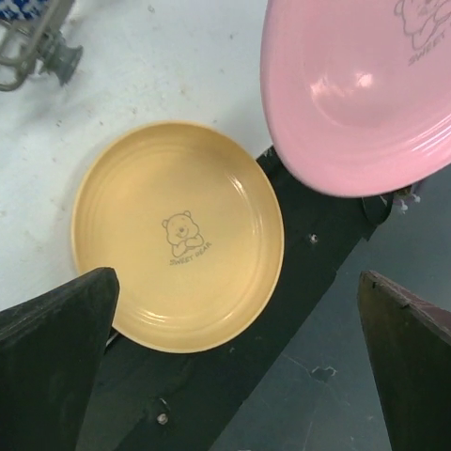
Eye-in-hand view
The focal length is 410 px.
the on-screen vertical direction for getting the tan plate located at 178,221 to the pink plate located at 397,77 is up
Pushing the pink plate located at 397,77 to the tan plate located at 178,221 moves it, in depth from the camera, farther
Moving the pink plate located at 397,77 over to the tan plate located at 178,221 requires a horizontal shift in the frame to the left.
